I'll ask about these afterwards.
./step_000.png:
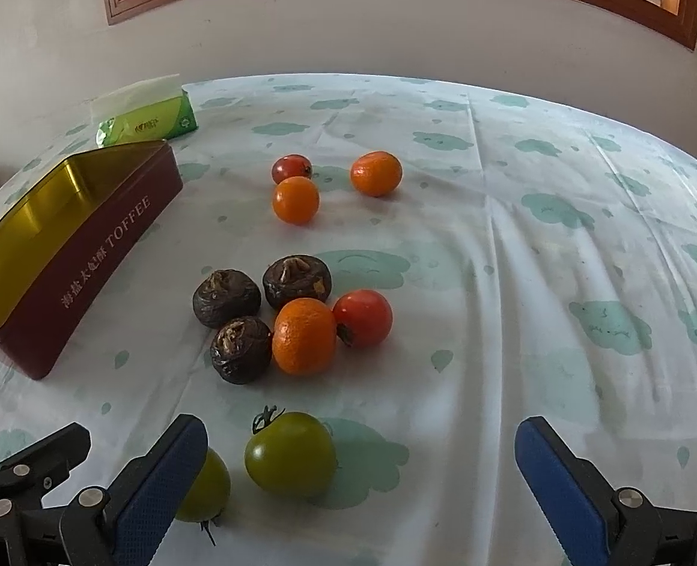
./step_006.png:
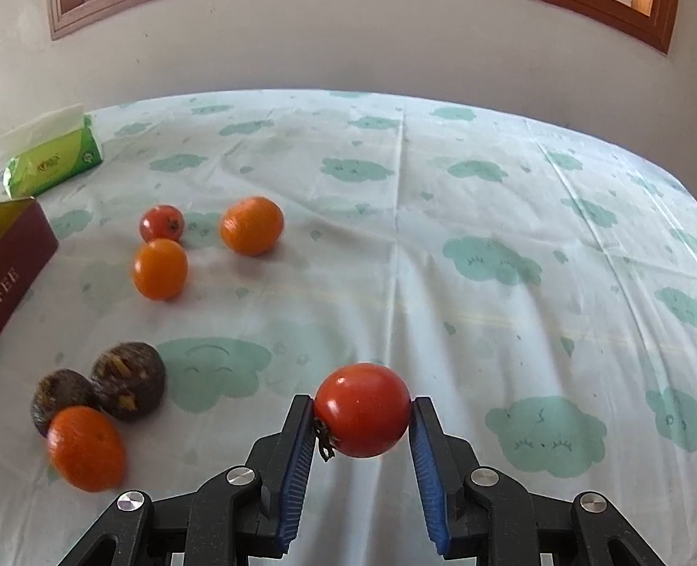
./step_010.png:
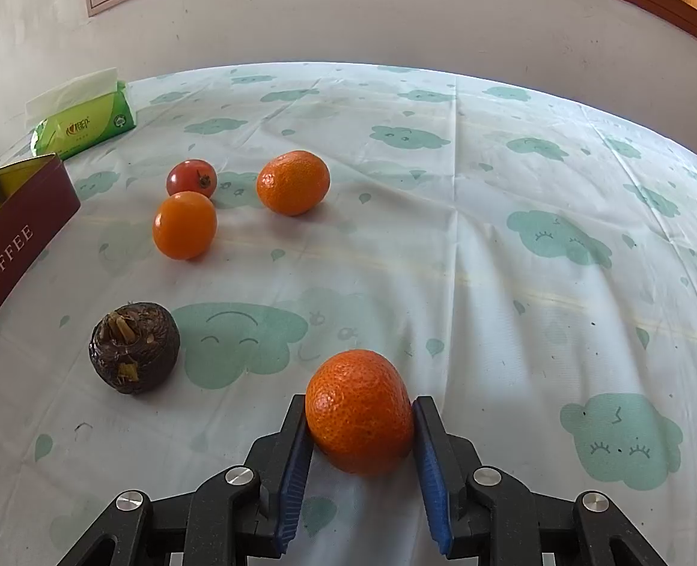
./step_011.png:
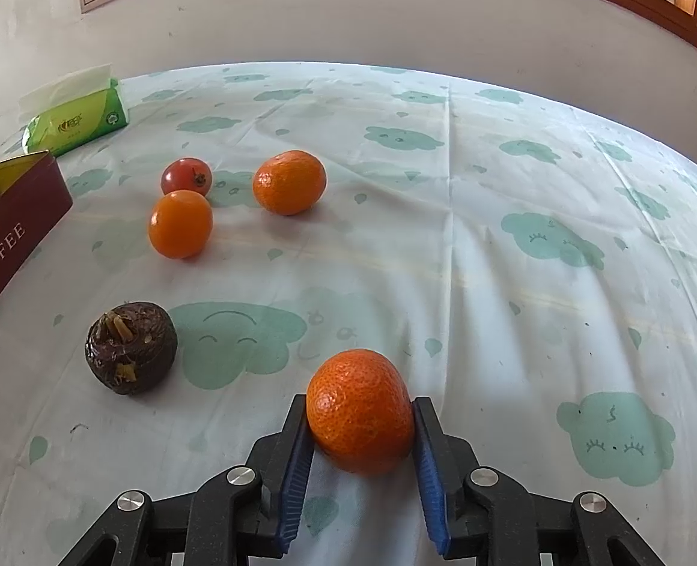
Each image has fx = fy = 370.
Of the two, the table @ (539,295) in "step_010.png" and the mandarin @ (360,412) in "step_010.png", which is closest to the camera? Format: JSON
{"estimate": "mandarin"}
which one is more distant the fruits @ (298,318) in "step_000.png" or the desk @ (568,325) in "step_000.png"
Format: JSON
{"estimate": "desk"}
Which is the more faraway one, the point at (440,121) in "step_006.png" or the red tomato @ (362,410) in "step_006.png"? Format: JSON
{"estimate": "point at (440,121) in \"step_006.png\""}
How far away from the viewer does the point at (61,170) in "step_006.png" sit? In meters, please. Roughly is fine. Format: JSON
{"estimate_m": 0.33}
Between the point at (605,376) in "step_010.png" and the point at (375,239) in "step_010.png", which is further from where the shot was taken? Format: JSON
{"estimate": "point at (375,239) in \"step_010.png\""}
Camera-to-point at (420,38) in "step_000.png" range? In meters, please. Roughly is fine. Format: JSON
{"estimate_m": 0.68}
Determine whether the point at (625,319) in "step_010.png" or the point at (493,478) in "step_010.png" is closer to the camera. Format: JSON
{"estimate": "point at (493,478) in \"step_010.png\""}
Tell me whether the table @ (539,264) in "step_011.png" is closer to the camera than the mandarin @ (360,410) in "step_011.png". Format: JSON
{"estimate": false}
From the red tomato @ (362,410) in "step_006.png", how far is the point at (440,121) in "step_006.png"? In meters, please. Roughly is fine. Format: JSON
{"estimate_m": 0.43}
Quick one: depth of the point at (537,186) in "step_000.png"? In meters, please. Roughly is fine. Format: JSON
{"estimate_m": 0.31}
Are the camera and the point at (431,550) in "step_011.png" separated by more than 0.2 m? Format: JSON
{"estimate": false}
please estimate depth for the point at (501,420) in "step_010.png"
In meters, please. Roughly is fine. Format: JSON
{"estimate_m": 0.12}
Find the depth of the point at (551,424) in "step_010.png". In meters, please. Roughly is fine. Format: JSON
{"estimate_m": 0.12}
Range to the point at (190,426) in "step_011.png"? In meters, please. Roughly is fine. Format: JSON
{"estimate_m": 0.12}
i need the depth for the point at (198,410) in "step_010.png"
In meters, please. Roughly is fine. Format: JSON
{"estimate_m": 0.13}
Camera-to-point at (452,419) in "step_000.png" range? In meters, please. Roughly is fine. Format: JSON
{"estimate_m": 0.16}
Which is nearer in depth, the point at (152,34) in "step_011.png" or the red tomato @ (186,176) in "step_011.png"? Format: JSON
{"estimate": "red tomato @ (186,176) in \"step_011.png\""}
